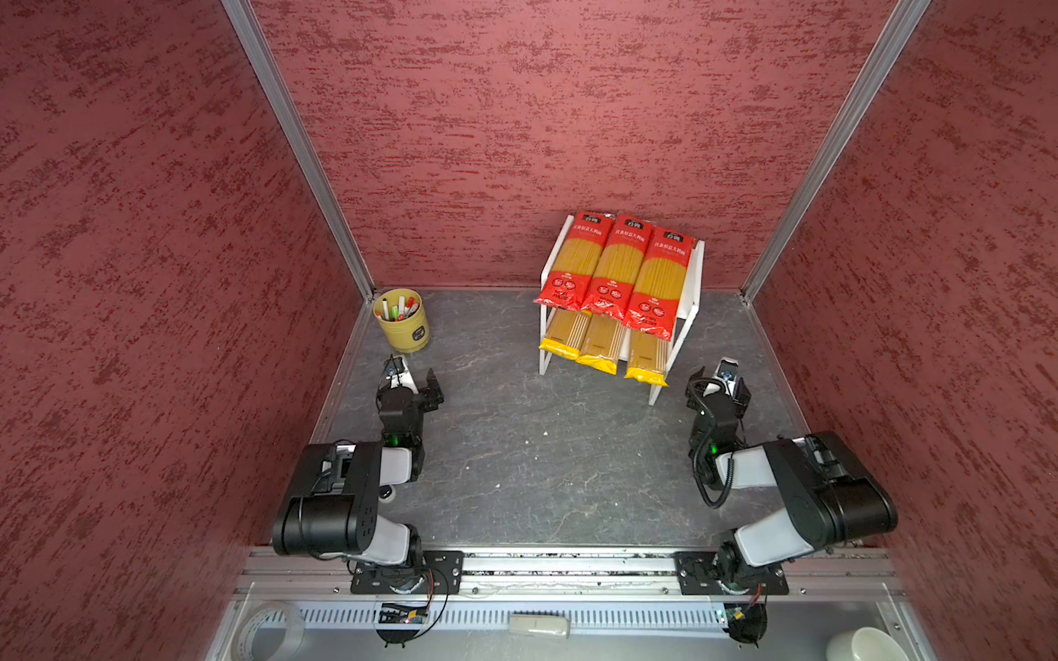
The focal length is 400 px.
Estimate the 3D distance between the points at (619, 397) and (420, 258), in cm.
69.5
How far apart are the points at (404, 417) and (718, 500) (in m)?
0.541
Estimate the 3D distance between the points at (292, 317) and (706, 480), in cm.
92.5
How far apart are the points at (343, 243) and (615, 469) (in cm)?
92.4
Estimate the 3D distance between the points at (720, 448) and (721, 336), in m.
0.475
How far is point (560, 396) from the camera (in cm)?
100.2
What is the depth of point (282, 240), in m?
0.861
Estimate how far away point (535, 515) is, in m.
0.826
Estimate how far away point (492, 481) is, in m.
0.866
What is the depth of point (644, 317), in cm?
69.6
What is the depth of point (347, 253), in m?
1.126
